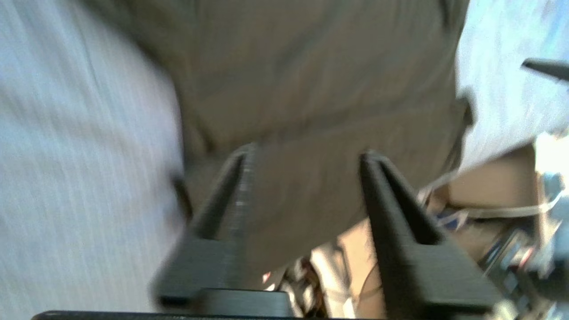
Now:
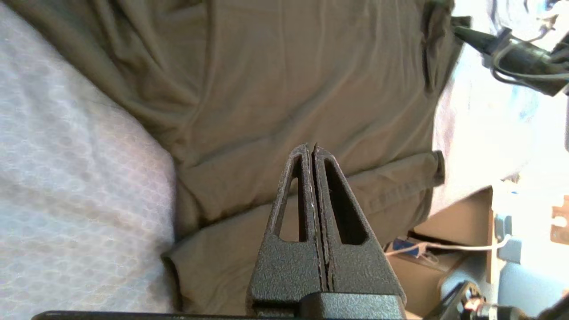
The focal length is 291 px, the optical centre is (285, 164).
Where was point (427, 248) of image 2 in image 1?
[468, 219]
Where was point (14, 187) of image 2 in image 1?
[20, 101]
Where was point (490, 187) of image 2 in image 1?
[533, 143]
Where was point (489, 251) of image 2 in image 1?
[537, 215]
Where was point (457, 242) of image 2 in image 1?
[499, 206]
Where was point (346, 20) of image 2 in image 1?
out of view
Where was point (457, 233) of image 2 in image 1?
[498, 196]
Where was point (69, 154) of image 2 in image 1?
[68, 70]
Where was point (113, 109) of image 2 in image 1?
[107, 29]
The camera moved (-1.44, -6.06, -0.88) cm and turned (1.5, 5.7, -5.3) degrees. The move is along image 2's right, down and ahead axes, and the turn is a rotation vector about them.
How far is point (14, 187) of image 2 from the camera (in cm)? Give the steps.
Same point in image 1: (20, 101)
Lens distortion: small
With the camera's turn undone = (20, 101) rotated by (-1.5, -5.7, 5.3) degrees = (-29, 75)
Parallax in y = 75 - 187 = -112 px
Pixels from centre = 75 - 164 = -89 px
Depth = (focal length · move down - pixels from centre · move ahead) / parallax = (291 · (-6.06) - (-89) · (-0.88)) / (-112) = (-1763.46 - 78.32) / (-112) = -1841.78 / (-112) = 16.4 cm
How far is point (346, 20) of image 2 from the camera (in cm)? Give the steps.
Same point in image 1: out of view, so can't triangulate
Depth by eye ≈ 35.3 cm
